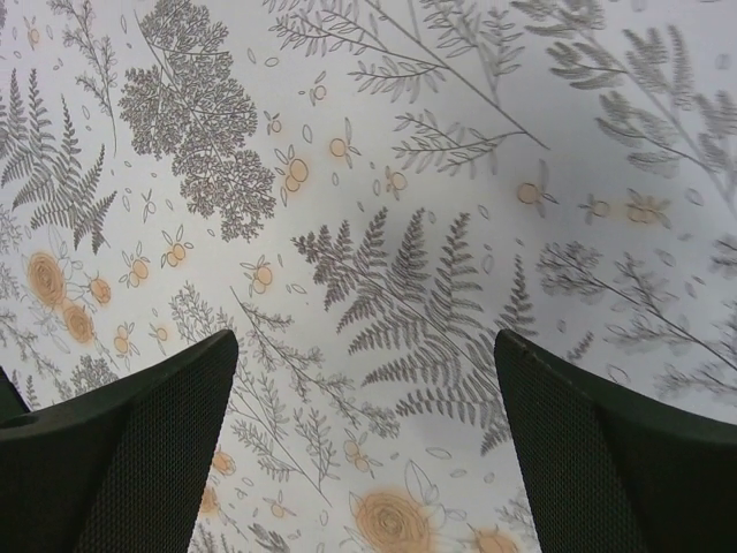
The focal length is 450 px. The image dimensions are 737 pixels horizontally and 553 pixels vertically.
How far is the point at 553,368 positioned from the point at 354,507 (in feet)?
0.626

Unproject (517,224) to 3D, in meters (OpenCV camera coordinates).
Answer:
(0.062, -0.024, 0.188)

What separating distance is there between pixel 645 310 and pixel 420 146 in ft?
0.370

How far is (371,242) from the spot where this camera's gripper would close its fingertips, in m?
0.077

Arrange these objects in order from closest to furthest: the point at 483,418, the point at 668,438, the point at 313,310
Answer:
1. the point at 668,438
2. the point at 483,418
3. the point at 313,310

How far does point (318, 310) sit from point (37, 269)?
23.3cm

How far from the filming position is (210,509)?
0.306m

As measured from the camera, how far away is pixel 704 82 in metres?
0.154

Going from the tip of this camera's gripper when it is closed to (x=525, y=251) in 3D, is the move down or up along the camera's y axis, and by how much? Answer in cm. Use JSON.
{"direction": "up", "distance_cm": 3.2}

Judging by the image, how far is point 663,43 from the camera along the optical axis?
0.156 meters

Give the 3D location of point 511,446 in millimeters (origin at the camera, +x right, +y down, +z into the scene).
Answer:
(67, 77, 210)

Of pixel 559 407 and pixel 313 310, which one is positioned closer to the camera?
pixel 559 407

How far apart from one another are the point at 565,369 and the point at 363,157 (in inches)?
5.41

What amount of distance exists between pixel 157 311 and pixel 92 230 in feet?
0.231

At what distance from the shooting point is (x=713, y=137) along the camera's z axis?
156mm

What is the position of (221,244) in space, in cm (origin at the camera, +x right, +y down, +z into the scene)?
(-8.2, -2.1, 25.2)

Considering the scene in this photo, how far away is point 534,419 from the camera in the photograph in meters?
0.114

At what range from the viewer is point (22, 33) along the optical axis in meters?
0.280

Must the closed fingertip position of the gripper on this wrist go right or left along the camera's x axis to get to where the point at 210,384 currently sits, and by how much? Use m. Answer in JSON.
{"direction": "left", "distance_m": 0.042}

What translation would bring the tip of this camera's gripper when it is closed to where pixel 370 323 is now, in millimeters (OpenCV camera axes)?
(2, 2, 77)

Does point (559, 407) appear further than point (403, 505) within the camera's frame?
No

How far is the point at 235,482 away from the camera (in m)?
0.290

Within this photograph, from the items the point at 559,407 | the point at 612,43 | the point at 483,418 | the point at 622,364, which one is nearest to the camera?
the point at 559,407

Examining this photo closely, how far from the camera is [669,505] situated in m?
0.063

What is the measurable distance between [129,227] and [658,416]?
288mm

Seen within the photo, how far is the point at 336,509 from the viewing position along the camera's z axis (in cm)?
26.1

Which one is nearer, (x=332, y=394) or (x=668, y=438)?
(x=668, y=438)
